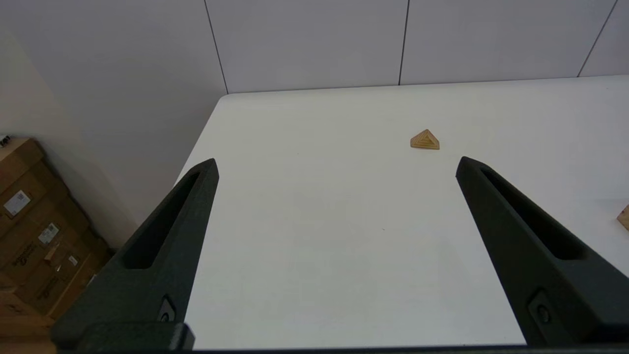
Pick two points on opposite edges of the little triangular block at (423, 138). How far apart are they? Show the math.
True size ≈ 4.2 cm
Opposite edges: (412, 137), (438, 140)
Apparent size = √((438 − 412)² + (140 − 137)²) = 26 px
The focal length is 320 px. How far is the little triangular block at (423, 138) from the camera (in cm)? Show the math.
Depth = focal length × true size / apparent size = 320 × 4.2 / 26 = 51.7 cm
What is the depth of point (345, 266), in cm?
37.2
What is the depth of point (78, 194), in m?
1.018
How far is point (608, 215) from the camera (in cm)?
41.5
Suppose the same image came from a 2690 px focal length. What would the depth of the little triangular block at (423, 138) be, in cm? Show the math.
Depth = focal length × true size / apparent size = 2690 × 4.2 / 26 = 434.5 cm
